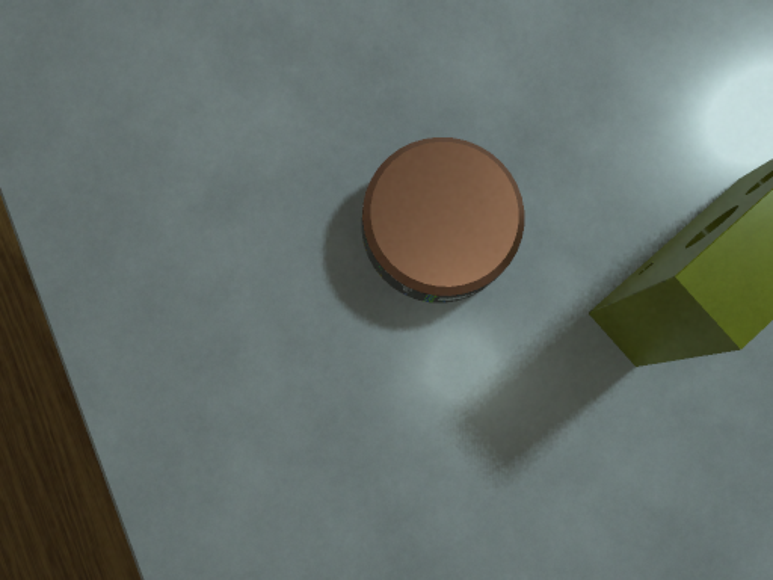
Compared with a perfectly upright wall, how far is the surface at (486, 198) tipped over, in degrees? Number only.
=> 90
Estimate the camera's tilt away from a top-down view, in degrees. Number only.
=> 9
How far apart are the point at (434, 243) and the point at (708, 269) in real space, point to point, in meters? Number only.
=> 0.136
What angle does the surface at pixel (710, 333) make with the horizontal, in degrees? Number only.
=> 90
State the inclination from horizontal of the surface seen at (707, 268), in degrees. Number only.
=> 0
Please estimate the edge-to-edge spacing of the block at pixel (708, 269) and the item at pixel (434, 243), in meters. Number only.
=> 0.053
